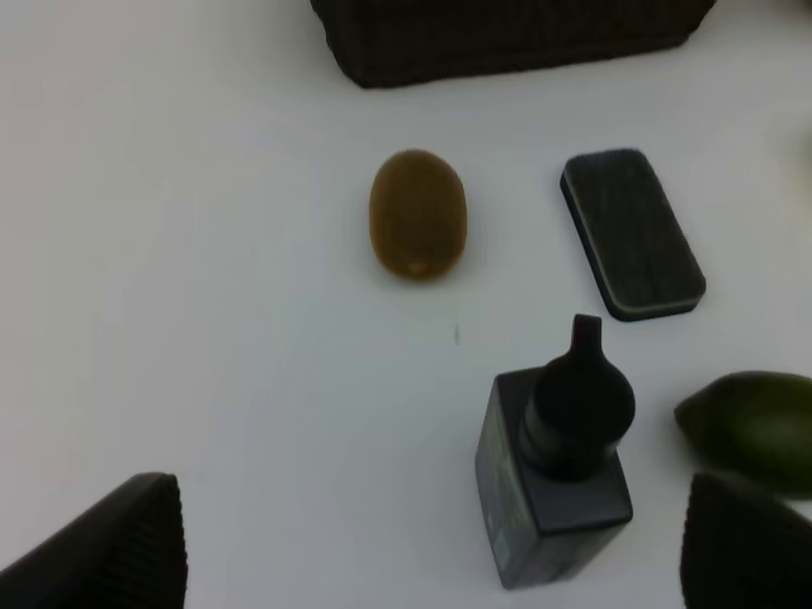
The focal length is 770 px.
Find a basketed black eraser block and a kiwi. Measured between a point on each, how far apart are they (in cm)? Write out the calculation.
Basketed black eraser block: at (647, 272), depth ~ 41.9 cm
Kiwi: at (419, 212), depth ~ 41.0 cm
Difference across the image ~ 12.8 cm
Depth difference = 41.9 - 41.0 = 0.9 cm
Total distance = sqrt(difference across the image**2 + depth difference**2) = sqrt(12.8**2 + 0.9**2) = 12.8 cm
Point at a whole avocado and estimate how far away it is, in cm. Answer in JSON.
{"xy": [749, 424], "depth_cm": 34.2}
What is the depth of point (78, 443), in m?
0.381
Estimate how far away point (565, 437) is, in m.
0.244
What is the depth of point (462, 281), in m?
0.429
